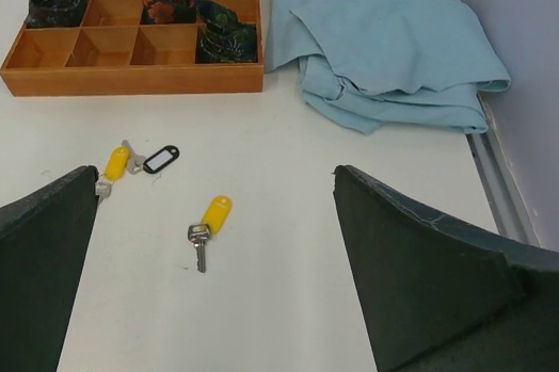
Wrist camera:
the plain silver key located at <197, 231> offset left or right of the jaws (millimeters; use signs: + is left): 22
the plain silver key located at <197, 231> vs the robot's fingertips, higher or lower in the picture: lower
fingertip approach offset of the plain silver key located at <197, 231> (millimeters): 107
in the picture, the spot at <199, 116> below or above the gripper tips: above
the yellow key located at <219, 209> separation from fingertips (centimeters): 30.8
